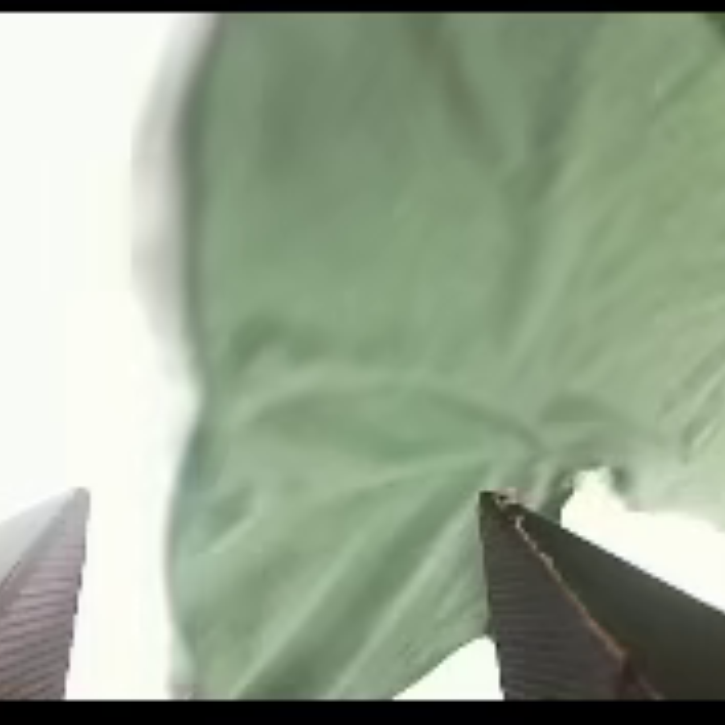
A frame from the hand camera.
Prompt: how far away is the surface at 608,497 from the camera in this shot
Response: It's roughly 18.0 in from the lens.

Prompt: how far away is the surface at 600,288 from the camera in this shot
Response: It's roughly 13.5 in from the lens.

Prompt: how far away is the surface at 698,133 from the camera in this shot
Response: It's roughly 12.9 in from the lens.

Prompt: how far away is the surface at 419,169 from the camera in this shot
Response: It's roughly 9.8 in from the lens.

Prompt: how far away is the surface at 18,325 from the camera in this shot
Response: It's roughly 7.9 in from the lens.

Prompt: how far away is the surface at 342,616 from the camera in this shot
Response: It's roughly 13.9 in from the lens.

